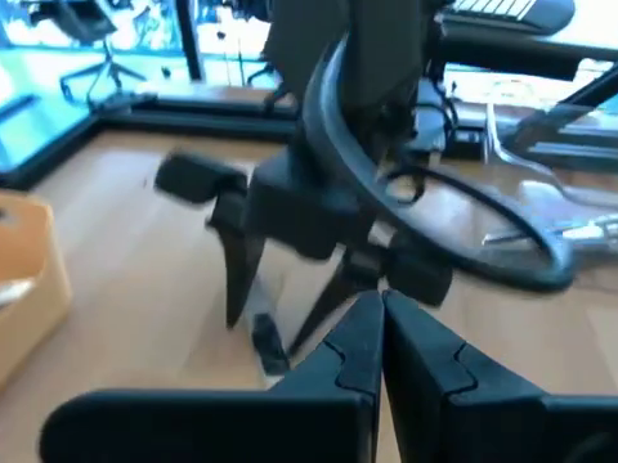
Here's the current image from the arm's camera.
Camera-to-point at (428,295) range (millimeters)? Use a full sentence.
The point at (428,295) lies at roughly 247 mm from the camera.

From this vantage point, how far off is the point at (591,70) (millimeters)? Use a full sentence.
The camera is separated from the point at (591,70) by 607 mm.

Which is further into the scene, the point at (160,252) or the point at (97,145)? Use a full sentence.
Of the two, the point at (160,252) and the point at (97,145), the farther is the point at (97,145).

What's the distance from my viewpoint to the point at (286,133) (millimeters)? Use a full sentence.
The point at (286,133) appears at a camera distance of 509 mm.

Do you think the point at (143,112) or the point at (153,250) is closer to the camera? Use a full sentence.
When the point at (143,112) and the point at (153,250) are compared by distance to the camera, the closer is the point at (153,250).

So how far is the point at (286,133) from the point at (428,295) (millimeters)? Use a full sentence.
A string stretched from the point at (286,133) to the point at (428,295) would measure 321 mm.

